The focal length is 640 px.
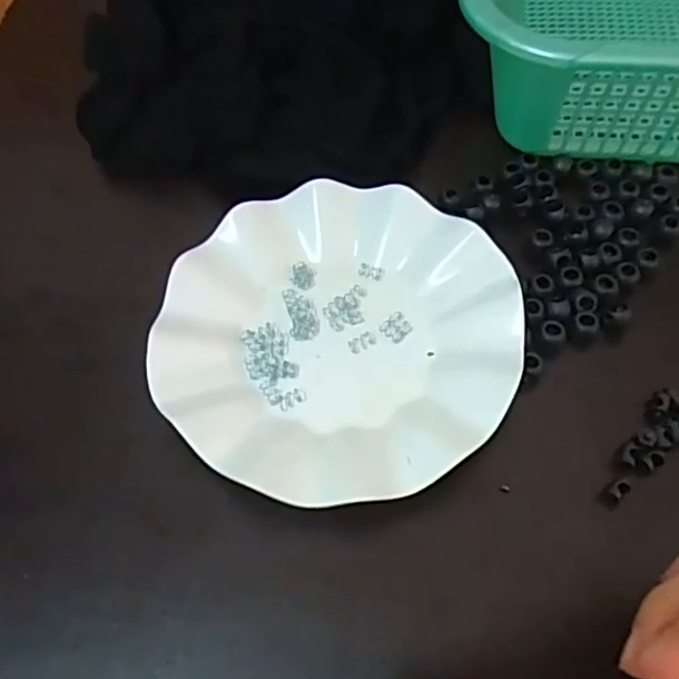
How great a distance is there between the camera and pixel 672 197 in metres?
0.373

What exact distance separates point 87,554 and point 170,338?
0.111 metres

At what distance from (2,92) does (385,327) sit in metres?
0.345

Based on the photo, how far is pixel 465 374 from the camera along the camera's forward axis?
0.326 metres

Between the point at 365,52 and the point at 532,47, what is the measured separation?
0.121 meters

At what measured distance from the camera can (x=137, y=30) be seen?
0.408 meters

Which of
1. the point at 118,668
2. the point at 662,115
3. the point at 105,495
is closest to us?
the point at 118,668

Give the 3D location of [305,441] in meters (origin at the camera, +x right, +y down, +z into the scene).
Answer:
(-0.017, 0.050, 0.313)

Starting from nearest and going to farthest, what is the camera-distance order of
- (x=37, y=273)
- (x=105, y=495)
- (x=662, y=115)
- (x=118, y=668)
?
1. (x=118, y=668)
2. (x=105, y=495)
3. (x=662, y=115)
4. (x=37, y=273)

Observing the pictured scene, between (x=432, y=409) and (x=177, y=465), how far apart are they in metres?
0.130

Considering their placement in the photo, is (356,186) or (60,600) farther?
(356,186)

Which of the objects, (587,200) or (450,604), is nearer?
(450,604)

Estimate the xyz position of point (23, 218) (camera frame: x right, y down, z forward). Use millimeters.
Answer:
(-204, -78, 416)

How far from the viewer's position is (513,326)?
1.072ft

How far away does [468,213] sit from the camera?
0.375 m

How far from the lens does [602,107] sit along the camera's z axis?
35.3 cm

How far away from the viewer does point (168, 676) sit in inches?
10.93

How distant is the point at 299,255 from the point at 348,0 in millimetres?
162

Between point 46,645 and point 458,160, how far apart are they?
13.40 inches

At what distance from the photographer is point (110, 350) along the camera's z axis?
1.145 feet

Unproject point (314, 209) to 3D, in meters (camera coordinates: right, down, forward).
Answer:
(-0.015, -0.076, 0.376)

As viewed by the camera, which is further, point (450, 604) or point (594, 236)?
point (594, 236)

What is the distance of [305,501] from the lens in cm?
28.6
